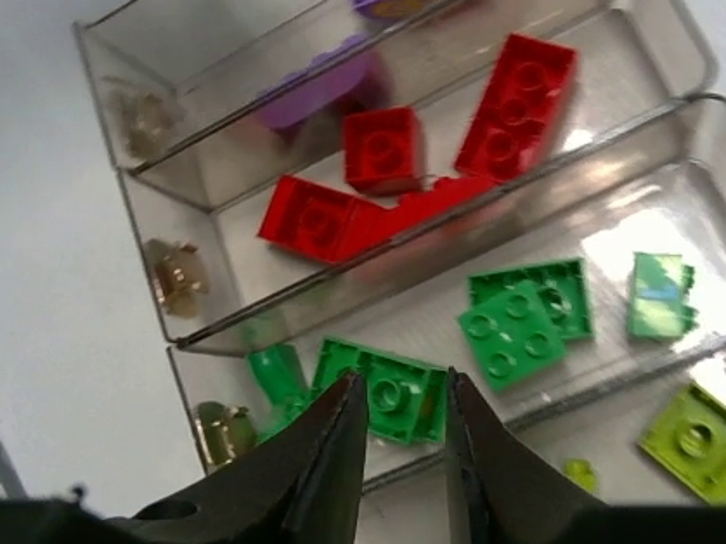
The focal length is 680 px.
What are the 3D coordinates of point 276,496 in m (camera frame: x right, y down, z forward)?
(-0.010, 0.027, 0.082)

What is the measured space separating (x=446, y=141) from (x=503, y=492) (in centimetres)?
25.3

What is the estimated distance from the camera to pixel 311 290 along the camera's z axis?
266mm

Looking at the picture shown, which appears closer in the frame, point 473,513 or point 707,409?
point 473,513

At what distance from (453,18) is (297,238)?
11.8cm

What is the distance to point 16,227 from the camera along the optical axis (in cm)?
40.6

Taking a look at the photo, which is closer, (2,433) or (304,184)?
(304,184)

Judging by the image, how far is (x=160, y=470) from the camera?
343 mm

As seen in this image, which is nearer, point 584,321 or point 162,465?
point 584,321

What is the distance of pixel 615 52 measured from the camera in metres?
0.297

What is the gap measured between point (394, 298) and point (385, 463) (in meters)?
0.074

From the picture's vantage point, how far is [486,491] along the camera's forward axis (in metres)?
0.083

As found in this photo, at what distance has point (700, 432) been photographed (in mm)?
242

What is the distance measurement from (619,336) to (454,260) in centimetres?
7.7

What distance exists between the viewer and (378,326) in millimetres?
314

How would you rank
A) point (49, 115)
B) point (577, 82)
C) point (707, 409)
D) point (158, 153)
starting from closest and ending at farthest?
point (707, 409), point (577, 82), point (158, 153), point (49, 115)

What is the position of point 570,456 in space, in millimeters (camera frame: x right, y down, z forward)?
(86, 77, 271)

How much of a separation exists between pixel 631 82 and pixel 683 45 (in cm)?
5.0

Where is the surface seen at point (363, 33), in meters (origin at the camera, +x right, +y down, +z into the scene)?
(0.001, -0.117, 0.344)

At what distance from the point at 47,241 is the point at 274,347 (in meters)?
0.165

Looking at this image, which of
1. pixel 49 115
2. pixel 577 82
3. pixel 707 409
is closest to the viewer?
pixel 707 409

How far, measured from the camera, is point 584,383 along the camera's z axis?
0.274m

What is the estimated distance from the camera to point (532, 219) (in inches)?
11.42
